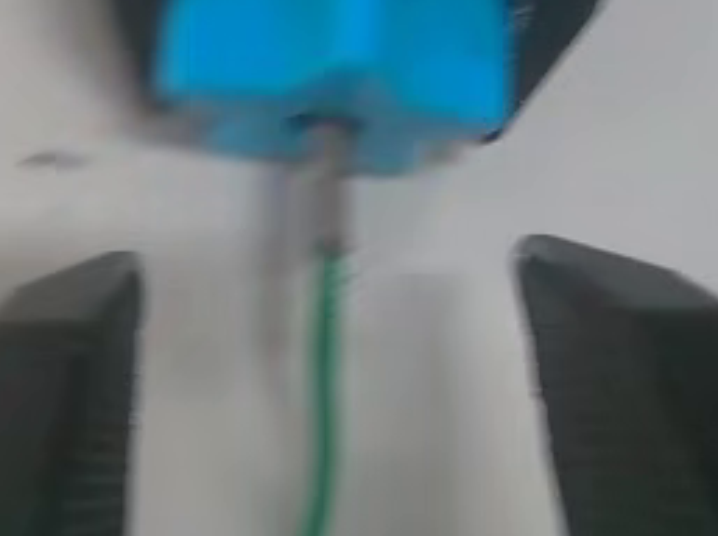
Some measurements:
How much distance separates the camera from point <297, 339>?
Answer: approximately 11cm
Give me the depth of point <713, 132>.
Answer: approximately 13cm
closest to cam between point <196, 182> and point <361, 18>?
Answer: point <361, 18>
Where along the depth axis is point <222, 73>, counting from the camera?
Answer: approximately 9cm
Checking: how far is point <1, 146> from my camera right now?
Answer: approximately 11cm
